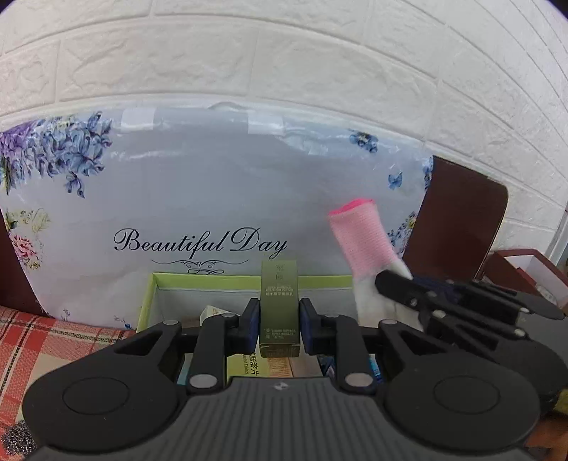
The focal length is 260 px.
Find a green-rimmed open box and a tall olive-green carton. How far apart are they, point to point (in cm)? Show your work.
Green-rimmed open box: pixel (156, 287), depth ≈ 25.2 cm
Tall olive-green carton: pixel (279, 301), depth ≈ 14.1 cm
Difference across the image ≈ 13.0 cm
Depth difference = 25.2 - 14.1 = 11.1 cm
Distance = √(difference across the image² + depth difference²) = √(13.0² + 11.1²) = 17.1 cm
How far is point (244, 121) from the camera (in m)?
0.20
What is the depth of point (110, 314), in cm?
27.2
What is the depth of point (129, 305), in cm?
27.0
